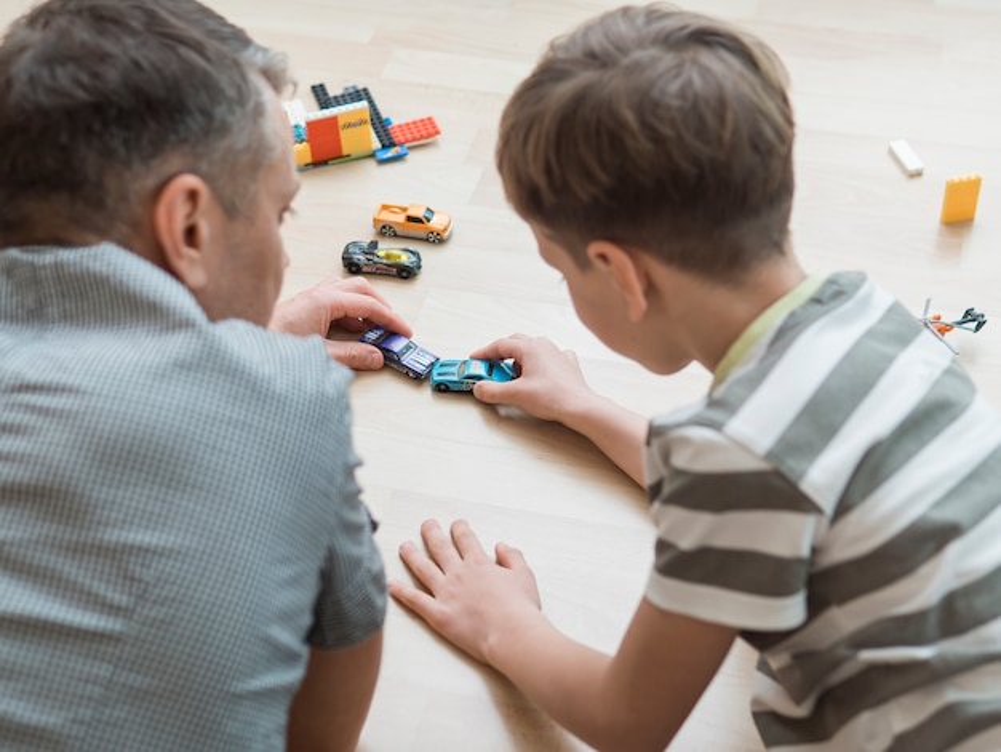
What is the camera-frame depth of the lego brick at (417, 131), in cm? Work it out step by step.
Edges: (392, 137), (438, 126)
Real size across the line of sight ≈ 7.4 cm
Apparent size = √((438 − 392)² + (137 − 126)²) = 47 px
Focal length ≈ 1180 px
Depth = focal length × real size ÷ apparent size = 1180 × 7.4 ÷ 47 = 185.8 cm
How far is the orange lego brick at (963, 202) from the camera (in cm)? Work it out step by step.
Edges: (965, 176), (957, 224)
Real size across the line of sight ≈ 6.7 cm
Apparent size = √((965 − 957)² + (224 − 176)²) = 49 px
Depth = focal length × real size ÷ apparent size = 1180 × 6.7 ÷ 49 = 161.3 cm
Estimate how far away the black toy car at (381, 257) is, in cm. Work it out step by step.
Edges: (341, 255), (421, 262)
Real size across the line of sight ≈ 10.8 cm
Apparent size = √((421 − 341)² + (262 − 255)²) = 80 px
Depth = focal length × real size ÷ apparent size = 1180 × 10.8 ÷ 80 = 159.3 cm
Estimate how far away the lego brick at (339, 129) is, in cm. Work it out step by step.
Edges: (306, 139), (371, 127)
Real size across the line of sight ≈ 9.9 cm
Apparent size = √((371 − 306)² + (139 − 127)²) = 66 px
Depth = focal length × real size ÷ apparent size = 1180 × 9.9 ÷ 66 = 177.0 cm
